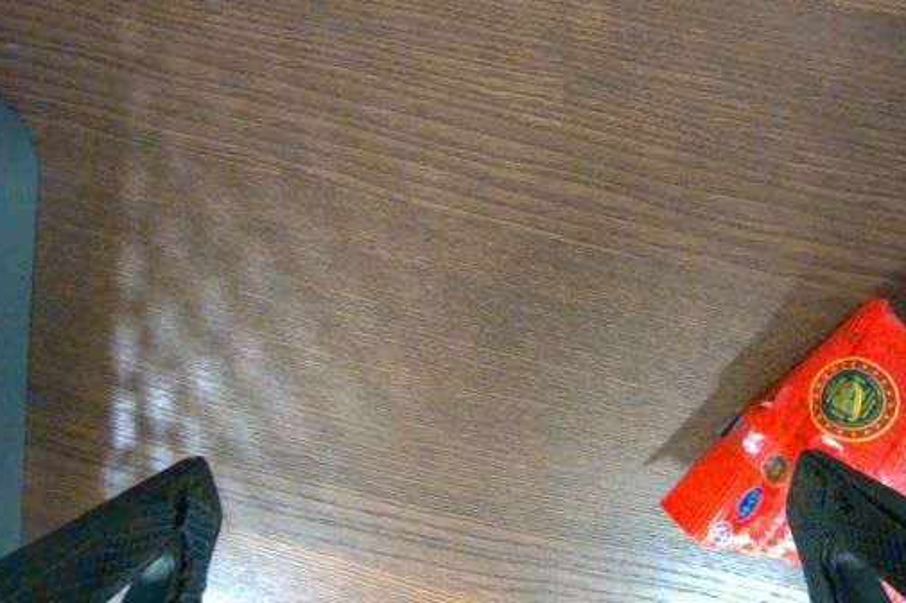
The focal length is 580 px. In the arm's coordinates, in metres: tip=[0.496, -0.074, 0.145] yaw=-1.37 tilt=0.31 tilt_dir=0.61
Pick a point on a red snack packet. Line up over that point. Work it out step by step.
Red snack packet: at (878, 404)
Where the gripper would land: (552, 301)
Error right in the image ≈ 0.119 m
Error up in the image ≈ -0.027 m
Image right, in the arm's axes = (cos(yaw), sin(yaw)) = (cos(-1.37), sin(-1.37)) = (0.199, -0.980)
Image up, in the arm's axes = (-sin(yaw), cos(yaw)) = (0.980, 0.199)
Move = error right × image right + error up × image up = 0.119 × (0.199, -0.980) + (-0.027) × (0.980, 0.199) = (-0.003, -0.122) m
Goal = tip + move = (0.496, -0.074) + (-0.003, -0.122) = (0.493, -0.196) m
Distance to move = √((-0.003)² + (-0.122)²) = 0.122 m
Already lined up (within 0.02 m)? 0.122 ≥ 0.02, so no
